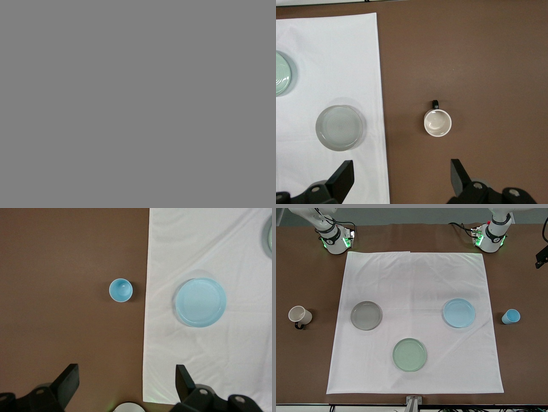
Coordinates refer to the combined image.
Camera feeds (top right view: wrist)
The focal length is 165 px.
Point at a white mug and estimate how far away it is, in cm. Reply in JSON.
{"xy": [437, 123], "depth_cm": 64.9}
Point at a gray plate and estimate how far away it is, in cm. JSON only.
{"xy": [339, 128], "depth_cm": 64.8}
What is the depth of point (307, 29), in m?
0.64
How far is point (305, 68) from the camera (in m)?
0.65
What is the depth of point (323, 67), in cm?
65.1
